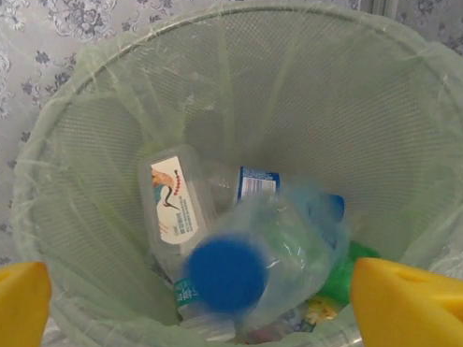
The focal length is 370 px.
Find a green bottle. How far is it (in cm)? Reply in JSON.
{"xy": [337, 285], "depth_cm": 31.6}
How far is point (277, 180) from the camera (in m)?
0.376
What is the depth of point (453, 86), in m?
0.190
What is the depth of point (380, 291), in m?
0.079
